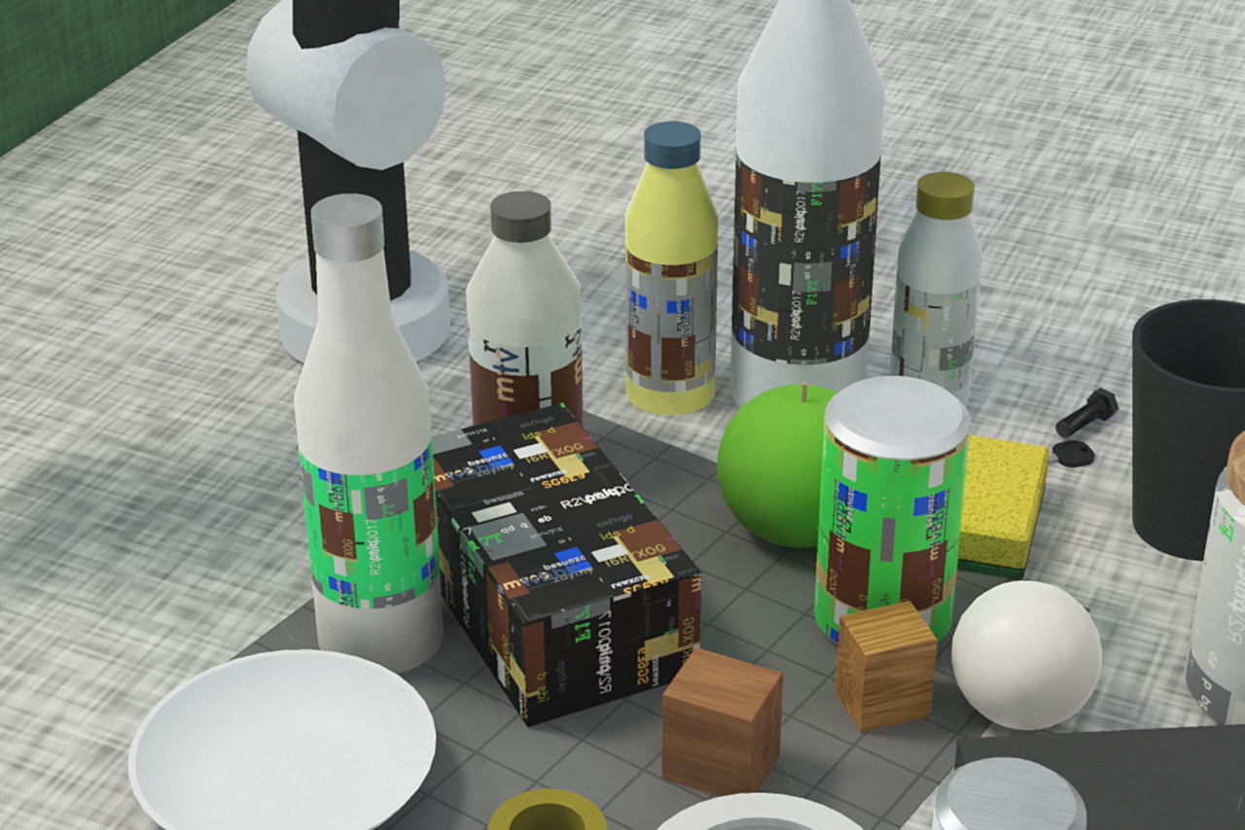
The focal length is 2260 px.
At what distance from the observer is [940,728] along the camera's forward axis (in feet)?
3.37

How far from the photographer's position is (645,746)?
1.02m

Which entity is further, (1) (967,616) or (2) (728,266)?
(2) (728,266)

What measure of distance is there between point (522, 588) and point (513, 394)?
0.506 ft

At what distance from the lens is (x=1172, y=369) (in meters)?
1.15

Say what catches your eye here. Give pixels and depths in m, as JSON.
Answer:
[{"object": "block", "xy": [721, 724], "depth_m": 0.968}, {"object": "bottle", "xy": [671, 276], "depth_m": 1.199}]

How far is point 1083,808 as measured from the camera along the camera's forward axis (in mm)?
796

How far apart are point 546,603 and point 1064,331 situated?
44.8cm

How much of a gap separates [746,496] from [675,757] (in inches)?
6.56

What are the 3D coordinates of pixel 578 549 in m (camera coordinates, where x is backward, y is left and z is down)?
(-1.040, 0.020, 0.062)

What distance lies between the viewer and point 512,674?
1.03 meters

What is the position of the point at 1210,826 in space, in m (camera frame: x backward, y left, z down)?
(-0.918, -0.239, 0.167)

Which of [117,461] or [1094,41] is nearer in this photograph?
[117,461]

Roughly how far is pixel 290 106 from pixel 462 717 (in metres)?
0.37

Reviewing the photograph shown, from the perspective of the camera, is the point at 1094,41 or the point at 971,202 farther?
the point at 1094,41

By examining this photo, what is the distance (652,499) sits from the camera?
1.18 m

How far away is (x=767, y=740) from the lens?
3.242 ft

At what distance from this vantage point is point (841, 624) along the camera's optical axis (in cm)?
102.3
